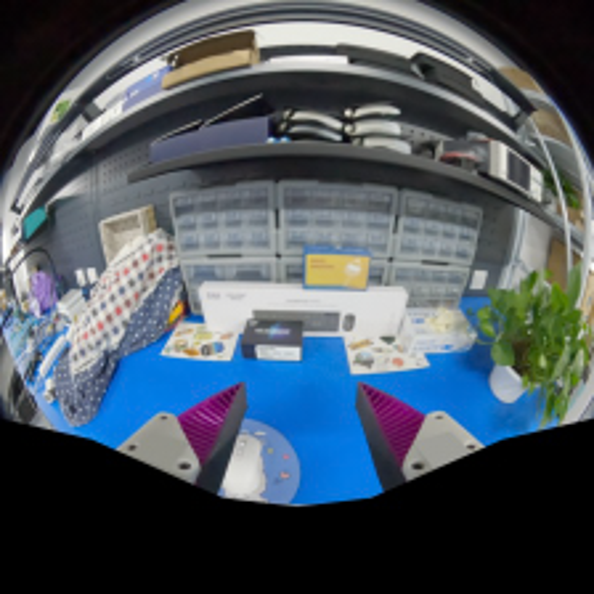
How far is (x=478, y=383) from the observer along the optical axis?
0.417m

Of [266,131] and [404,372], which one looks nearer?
[266,131]

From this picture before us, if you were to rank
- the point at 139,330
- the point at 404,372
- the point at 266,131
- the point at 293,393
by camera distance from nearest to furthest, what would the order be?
the point at 266,131 → the point at 293,393 → the point at 404,372 → the point at 139,330

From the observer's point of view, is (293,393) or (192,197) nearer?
(293,393)

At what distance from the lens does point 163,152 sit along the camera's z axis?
0.381m

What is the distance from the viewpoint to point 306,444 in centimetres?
35.2

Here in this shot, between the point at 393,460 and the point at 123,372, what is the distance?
649 millimetres

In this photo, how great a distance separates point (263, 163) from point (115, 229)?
0.653 m

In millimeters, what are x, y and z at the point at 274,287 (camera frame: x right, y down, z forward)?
(-55, -21, 557)

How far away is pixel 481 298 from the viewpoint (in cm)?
78.1

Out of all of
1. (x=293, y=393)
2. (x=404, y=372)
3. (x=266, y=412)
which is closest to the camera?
(x=266, y=412)

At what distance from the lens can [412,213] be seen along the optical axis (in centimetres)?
49.2

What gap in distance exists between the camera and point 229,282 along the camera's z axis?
596 millimetres

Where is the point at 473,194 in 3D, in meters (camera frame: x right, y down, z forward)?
(0.613, -0.353, 0.568)

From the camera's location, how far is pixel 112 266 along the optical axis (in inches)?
21.76

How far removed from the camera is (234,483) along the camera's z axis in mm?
257

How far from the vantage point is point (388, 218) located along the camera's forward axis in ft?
1.655

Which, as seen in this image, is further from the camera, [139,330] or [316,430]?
[139,330]

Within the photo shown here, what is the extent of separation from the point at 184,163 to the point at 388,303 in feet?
1.799

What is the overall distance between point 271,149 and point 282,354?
42.1 centimetres

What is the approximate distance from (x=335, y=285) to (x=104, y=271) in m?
0.727

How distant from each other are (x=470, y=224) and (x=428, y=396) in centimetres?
46.9

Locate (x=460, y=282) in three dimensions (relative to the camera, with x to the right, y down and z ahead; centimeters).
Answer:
(49.8, -4.2, 58.3)
